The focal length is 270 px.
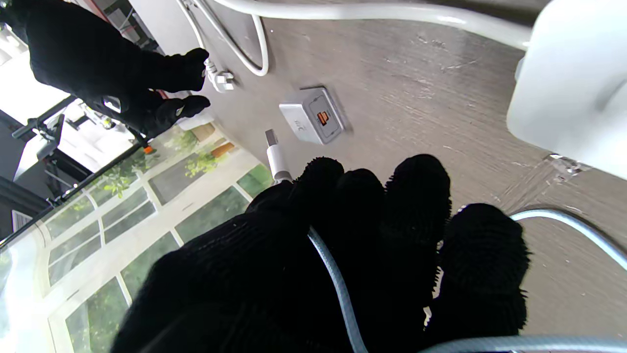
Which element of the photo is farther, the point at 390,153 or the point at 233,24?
the point at 233,24

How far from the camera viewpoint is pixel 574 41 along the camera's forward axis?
0.069m

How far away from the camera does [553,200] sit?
132mm

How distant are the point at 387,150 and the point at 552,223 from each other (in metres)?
0.114

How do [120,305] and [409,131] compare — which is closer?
[409,131]

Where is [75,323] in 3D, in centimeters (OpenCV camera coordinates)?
(-51.9, 30.4, 59.1)

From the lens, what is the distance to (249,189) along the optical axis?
2.322ft

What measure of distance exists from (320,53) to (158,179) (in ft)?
2.382

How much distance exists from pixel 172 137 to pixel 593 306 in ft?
3.151

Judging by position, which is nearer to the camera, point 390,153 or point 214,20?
point 390,153

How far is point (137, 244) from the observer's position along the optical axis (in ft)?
2.207

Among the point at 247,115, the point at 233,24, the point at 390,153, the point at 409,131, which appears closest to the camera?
the point at 409,131

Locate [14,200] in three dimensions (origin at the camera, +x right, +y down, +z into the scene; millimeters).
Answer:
(-2720, 122, 2444)

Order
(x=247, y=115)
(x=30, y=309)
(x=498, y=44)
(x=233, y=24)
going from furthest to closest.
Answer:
(x=30, y=309) > (x=247, y=115) > (x=233, y=24) > (x=498, y=44)

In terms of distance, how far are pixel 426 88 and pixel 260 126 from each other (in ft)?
1.270

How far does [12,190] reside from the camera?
7.969 feet

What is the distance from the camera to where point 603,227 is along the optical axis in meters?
0.120

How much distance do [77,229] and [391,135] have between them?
0.885 m

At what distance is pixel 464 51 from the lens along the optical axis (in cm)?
11.9

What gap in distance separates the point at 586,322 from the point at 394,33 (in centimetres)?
21.4

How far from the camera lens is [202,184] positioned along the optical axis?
29.24 inches

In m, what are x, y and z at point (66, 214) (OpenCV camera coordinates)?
(-0.691, 0.079, 0.763)

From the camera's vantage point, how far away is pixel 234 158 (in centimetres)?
77.5
